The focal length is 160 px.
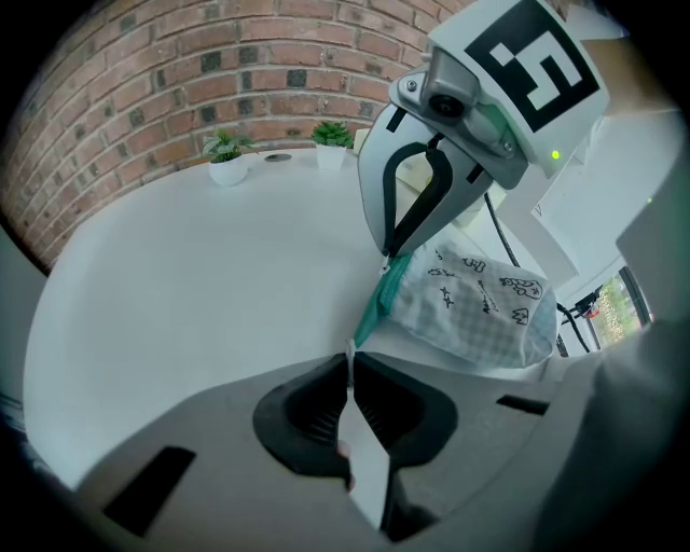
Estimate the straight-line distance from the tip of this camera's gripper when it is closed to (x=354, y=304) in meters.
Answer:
0.036

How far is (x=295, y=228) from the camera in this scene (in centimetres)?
17.4

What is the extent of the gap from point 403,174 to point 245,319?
1.122 ft

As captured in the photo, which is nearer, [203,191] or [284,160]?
[203,191]

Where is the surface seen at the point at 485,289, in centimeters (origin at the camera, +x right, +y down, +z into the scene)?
(12.7, 1.3, 12.2)

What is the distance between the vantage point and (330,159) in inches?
10.16

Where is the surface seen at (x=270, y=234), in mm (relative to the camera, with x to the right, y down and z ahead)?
(-82, -43, 163)

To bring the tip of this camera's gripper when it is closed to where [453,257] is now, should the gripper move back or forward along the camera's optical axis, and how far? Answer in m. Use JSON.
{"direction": "forward", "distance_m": 0.045}

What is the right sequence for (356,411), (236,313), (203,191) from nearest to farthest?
(356,411)
(236,313)
(203,191)

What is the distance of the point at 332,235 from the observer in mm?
174

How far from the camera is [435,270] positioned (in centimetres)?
14.1

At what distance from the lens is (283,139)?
0.320m

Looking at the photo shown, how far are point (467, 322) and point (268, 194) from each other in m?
0.272

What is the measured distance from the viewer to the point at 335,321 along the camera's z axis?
0.399 ft

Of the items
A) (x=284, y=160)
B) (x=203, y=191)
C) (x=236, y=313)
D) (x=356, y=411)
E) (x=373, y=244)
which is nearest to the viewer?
(x=356, y=411)

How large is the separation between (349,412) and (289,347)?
0.060 m

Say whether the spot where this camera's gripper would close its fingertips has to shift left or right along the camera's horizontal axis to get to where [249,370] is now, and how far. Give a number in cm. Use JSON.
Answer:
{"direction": "left", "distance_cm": 7.4}

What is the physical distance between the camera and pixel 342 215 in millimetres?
199

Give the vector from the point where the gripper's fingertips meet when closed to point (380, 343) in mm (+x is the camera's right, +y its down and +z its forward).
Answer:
(17, -2, 5)

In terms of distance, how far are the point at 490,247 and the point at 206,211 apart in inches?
17.40

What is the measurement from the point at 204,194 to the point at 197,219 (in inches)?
2.84

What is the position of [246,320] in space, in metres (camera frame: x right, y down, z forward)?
(-0.076, 0.035, 0.111)

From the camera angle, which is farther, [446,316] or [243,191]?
[243,191]

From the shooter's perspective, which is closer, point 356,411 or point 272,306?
point 356,411

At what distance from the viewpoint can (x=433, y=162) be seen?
3.60 inches

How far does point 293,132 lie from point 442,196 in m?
0.416

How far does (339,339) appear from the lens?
0.375 feet
